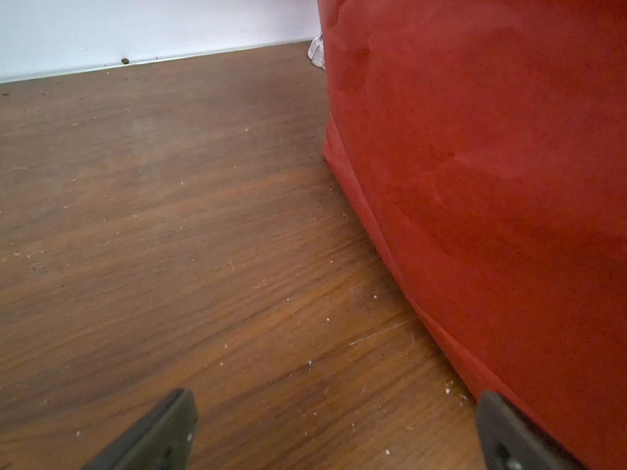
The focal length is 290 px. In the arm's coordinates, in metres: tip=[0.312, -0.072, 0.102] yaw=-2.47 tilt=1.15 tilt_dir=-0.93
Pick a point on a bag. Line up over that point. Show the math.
Bag: at (548, 195)
Spot straight below the gripper: (321, 423)
Gap right in the image ≈ 0.066 m
Gap up in the image ≈ 0.042 m
Image right, in the arm's axes = (cos(yaw), sin(yaw)) = (cos(-2.47), sin(-2.47)) = (-0.783, -0.622)
Image up, in the arm's axes = (-sin(yaw), cos(yaw)) = (0.622, -0.783)
Move = gap right * image right + gap up * image up = 0.066 * (-0.783, -0.622) + 0.042 * (0.622, -0.783) = (-0.026, -0.074) m
New position = tip + move = (0.312, -0.072) + (-0.026, -0.074) = (0.286, -0.146) m
Length of the move = sqrt((-0.026)^2 + (-0.074)^2) = 0.078 m
Lined up already (within 0.02 m)? 0.078 >= 0.02, so no
